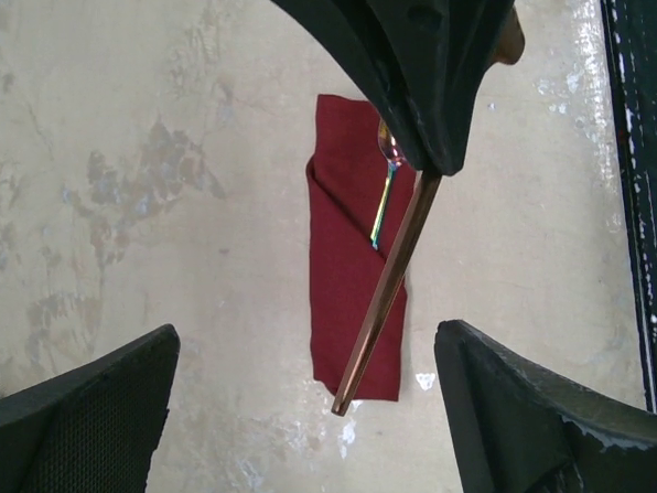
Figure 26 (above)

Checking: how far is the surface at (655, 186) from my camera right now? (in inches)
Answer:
Roughly 15.0 in.
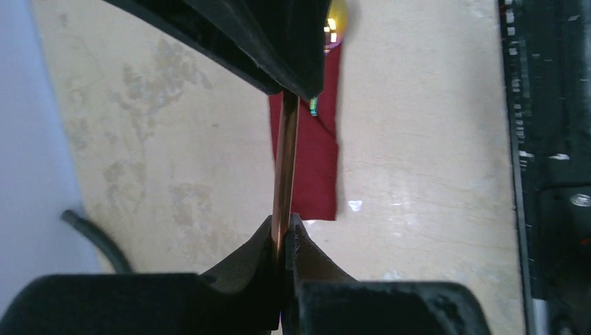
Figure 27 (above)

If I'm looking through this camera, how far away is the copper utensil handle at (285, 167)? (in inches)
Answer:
The camera is 4.7 in from the copper utensil handle at (285, 167).
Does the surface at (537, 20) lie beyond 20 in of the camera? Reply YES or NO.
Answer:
NO
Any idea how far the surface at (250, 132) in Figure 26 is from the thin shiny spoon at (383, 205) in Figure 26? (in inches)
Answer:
The distance is about 6.3 in.
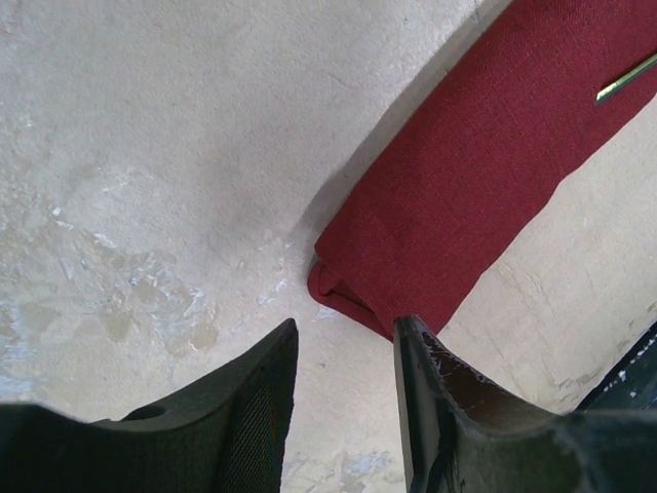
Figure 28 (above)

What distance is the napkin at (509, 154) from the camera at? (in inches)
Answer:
It's roughly 7.3 in from the lens.
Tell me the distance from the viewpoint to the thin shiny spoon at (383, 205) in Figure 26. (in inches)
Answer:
That's 16.7 in.
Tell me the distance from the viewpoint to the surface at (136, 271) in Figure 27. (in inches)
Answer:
About 21.7 in.
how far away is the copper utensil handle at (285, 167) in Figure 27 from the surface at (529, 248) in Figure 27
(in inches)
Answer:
I'd say 14.0 in.
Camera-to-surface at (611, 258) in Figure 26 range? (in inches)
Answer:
15.4 in.
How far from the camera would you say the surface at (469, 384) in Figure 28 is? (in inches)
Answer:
Estimated at 3.4 in.
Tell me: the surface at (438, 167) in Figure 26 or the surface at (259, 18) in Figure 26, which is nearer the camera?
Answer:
The surface at (438, 167) in Figure 26 is nearer.
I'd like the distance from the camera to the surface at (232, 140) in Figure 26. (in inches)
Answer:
Roughly 19.1 in.
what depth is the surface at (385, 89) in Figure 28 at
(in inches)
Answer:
Depth: 7.3 in.
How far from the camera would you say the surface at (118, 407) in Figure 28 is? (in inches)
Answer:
About 8.7 in from the camera.
